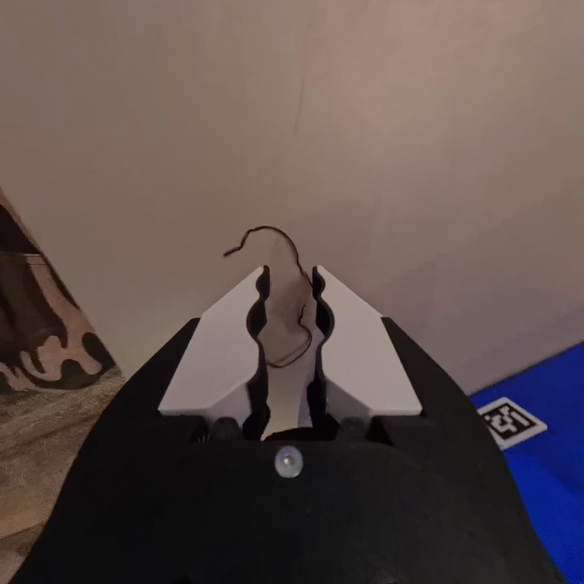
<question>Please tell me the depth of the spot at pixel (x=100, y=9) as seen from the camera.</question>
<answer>About 0.128 meters</answer>
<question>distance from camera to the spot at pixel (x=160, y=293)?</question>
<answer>About 0.164 meters</answer>
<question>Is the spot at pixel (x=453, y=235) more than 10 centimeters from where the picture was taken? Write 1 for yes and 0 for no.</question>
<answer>1</answer>
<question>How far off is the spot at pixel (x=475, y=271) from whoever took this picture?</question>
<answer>About 0.168 meters</answer>
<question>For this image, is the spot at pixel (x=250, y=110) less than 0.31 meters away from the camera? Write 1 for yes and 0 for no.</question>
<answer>1</answer>
